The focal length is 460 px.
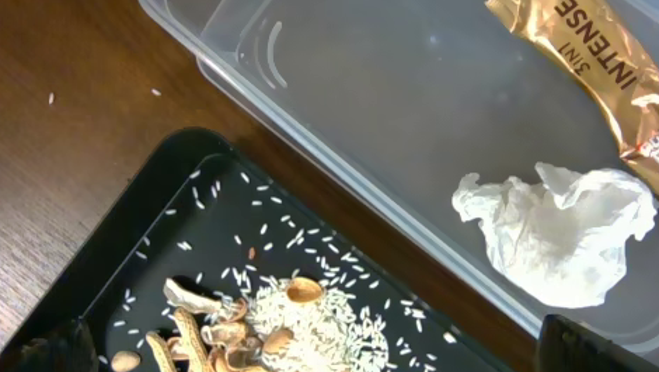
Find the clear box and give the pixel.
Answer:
[431,82]

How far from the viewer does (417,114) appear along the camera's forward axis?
0.27 metres

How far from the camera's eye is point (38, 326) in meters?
0.25

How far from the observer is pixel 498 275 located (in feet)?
0.83

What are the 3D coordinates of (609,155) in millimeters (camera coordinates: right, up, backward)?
(155, 17, -254)

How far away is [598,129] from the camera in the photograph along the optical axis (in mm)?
256

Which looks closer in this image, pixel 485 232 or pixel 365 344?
pixel 485 232

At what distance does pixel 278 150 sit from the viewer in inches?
10.72

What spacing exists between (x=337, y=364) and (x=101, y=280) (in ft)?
0.49

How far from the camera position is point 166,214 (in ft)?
0.90

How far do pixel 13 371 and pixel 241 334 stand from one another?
20.1cm

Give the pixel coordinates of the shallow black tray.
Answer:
(135,236)

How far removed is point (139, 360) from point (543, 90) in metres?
0.28

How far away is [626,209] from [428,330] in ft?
0.40

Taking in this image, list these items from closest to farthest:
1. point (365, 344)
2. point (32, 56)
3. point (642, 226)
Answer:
point (642, 226), point (365, 344), point (32, 56)

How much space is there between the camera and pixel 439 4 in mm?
266

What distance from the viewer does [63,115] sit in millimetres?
284

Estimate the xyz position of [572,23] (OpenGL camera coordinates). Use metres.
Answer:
(0.121, 0.081, -0.227)
